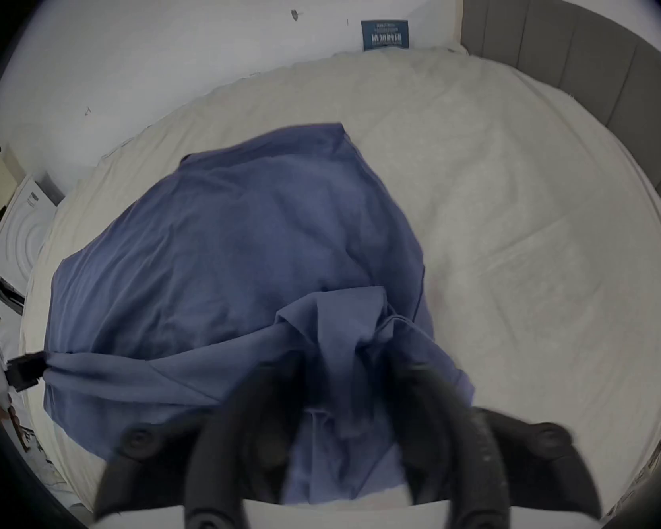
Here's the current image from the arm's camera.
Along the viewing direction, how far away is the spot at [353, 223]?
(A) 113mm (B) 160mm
B
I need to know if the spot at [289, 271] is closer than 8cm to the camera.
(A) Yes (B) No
B
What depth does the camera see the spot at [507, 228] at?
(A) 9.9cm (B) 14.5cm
B
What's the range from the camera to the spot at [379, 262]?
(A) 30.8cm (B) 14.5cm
B
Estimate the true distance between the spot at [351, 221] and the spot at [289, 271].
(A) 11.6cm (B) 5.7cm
B
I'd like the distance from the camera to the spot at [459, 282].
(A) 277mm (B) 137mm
B
